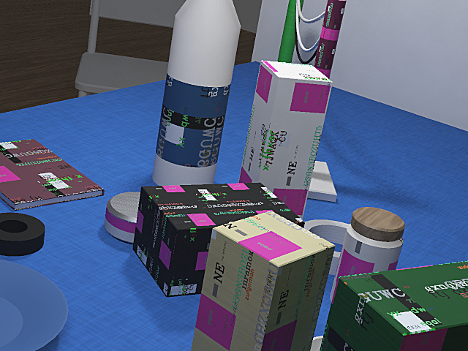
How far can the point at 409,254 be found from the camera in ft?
3.538

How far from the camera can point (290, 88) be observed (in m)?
0.989

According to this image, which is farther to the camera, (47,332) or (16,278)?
(16,278)

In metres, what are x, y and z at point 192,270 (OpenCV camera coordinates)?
(-0.044, 0.101, 0.876)

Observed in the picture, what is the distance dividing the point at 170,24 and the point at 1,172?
78.48 inches

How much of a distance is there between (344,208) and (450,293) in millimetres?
678

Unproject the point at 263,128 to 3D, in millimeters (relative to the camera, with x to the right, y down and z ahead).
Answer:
(37, -58, 1021)

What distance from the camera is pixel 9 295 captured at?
0.818 metres

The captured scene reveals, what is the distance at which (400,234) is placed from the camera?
0.870m

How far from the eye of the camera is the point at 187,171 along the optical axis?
3.696 ft

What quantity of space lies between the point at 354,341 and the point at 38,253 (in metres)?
0.512

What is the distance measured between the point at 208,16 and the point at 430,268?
0.601 metres

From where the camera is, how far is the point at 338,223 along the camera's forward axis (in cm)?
107.3

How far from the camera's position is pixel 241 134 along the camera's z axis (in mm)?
1409

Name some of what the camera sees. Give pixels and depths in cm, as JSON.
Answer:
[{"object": "box", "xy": [286, 130], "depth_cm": 101.1}]

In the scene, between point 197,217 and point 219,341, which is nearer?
point 219,341

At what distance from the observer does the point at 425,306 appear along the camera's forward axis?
0.490m

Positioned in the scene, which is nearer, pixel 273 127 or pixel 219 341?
pixel 219 341
